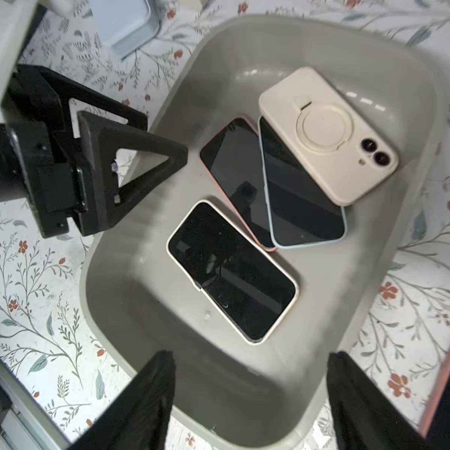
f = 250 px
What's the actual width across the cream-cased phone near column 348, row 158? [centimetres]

7.7 centimetres.

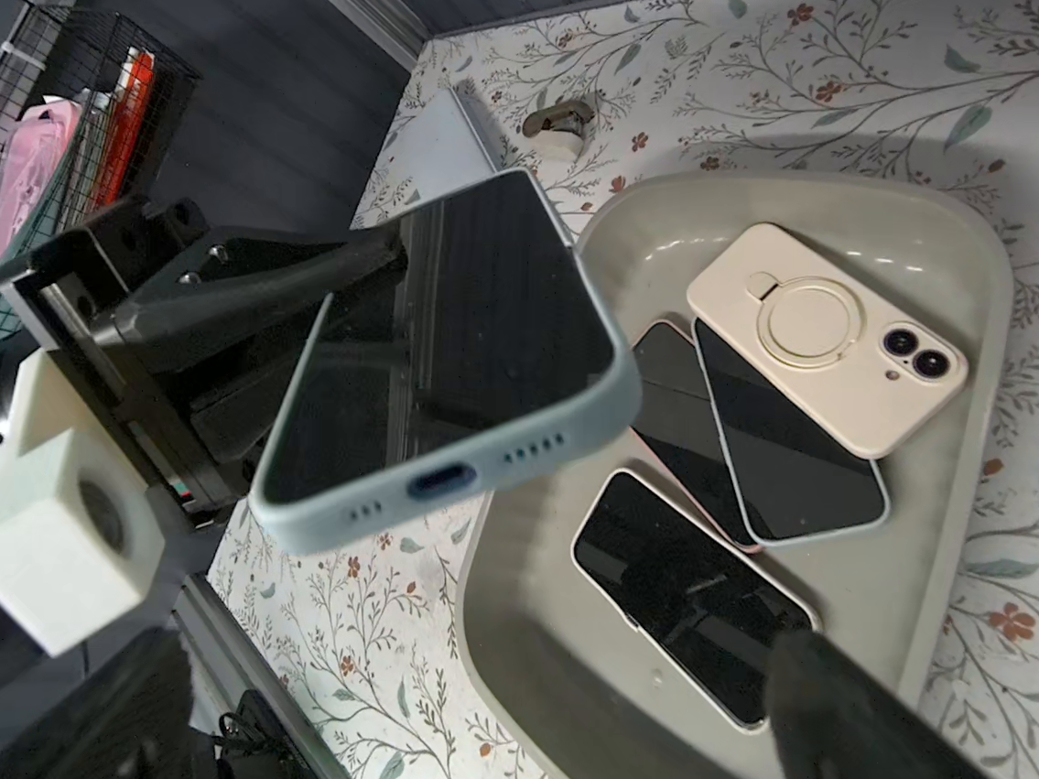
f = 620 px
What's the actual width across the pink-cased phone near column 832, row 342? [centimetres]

7.6 centimetres.

